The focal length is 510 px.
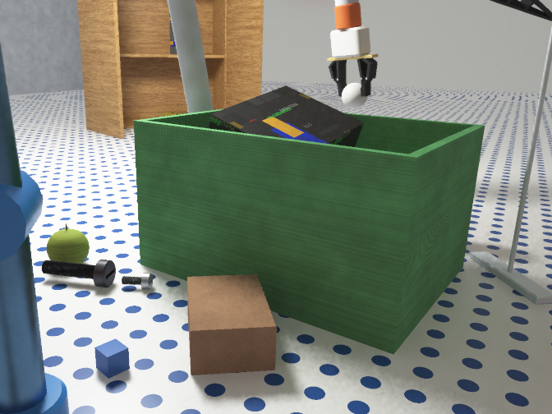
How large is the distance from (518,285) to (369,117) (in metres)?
0.33

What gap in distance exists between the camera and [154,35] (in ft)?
7.24

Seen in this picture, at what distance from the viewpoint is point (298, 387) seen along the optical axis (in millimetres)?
507

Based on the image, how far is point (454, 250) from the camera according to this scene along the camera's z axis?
738 mm

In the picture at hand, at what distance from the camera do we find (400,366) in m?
0.55

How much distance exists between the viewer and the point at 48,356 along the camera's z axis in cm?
53.2

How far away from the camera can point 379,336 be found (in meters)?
0.58

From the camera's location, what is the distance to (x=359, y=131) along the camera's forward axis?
31.72 inches

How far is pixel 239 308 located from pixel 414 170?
230 mm

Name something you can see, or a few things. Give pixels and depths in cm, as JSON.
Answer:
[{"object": "bolt", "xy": [140, 281], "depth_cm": 68.7}, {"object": "box", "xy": [229, 325], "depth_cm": 51.4}, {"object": "ball", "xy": [353, 96], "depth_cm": 112.7}, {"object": "block", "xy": [112, 358], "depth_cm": 50.0}]

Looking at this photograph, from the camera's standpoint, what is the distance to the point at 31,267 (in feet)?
1.27

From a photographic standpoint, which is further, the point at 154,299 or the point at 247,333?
the point at 154,299

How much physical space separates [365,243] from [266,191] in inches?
5.29

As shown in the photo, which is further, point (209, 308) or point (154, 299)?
point (154, 299)

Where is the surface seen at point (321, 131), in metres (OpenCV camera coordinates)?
(0.066, -0.110, 0.746)

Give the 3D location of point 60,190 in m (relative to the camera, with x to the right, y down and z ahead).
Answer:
(-0.497, -0.037, 1.150)

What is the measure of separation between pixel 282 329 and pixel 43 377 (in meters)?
0.28

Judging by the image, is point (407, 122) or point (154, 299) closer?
point (154, 299)
